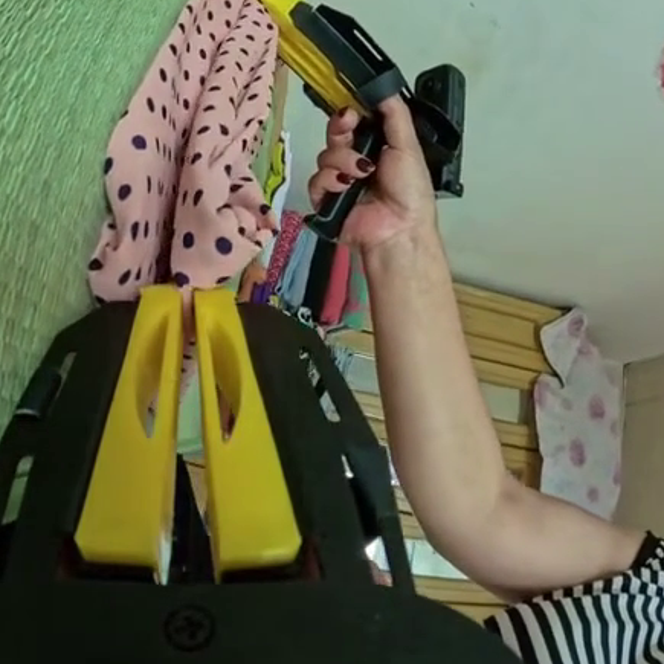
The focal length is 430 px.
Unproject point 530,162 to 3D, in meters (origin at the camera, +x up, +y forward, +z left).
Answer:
(0.504, 1.273, -0.655)

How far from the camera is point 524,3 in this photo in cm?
76.5

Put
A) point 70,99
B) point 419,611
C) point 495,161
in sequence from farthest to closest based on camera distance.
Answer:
point 495,161
point 70,99
point 419,611

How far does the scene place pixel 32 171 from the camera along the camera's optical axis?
9.7 centimetres

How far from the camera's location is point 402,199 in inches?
12.46

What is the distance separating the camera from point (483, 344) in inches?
80.48

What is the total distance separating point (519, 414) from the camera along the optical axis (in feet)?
6.674

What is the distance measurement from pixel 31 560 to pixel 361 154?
0.325 metres

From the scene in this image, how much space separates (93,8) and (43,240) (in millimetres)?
85

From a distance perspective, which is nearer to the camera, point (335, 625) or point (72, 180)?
point (335, 625)

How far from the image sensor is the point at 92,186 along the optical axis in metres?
0.137

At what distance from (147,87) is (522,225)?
66.18 inches

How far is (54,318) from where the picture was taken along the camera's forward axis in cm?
12.5

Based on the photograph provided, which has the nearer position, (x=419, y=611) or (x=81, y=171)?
(x=419, y=611)

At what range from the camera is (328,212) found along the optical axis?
33.3cm

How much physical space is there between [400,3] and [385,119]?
773 mm

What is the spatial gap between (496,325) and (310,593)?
218.4cm

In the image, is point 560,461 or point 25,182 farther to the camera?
point 560,461

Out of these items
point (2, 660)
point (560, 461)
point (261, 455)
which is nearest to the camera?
point (2, 660)

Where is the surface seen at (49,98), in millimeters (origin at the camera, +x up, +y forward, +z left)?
(71, 96, 79)

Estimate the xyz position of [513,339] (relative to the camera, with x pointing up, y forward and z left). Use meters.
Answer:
(-0.044, 2.087, -0.896)

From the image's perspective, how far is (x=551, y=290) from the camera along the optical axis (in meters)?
2.057

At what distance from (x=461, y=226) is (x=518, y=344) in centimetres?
73.0
